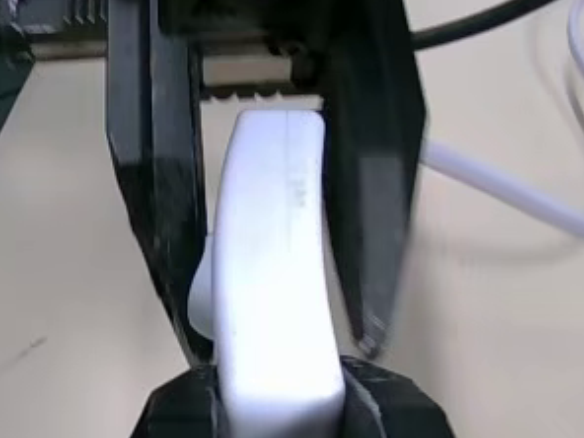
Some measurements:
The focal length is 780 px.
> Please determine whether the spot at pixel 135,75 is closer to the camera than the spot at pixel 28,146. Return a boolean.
true
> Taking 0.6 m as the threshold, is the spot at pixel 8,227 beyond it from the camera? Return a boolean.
false
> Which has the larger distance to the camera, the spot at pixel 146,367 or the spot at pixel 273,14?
the spot at pixel 146,367
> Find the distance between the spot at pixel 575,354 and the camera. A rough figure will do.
0.23 m
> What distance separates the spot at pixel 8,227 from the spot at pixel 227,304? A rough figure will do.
0.19 m
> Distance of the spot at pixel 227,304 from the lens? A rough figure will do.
0.10 m
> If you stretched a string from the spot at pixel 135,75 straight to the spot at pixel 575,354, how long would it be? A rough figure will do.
0.16 m
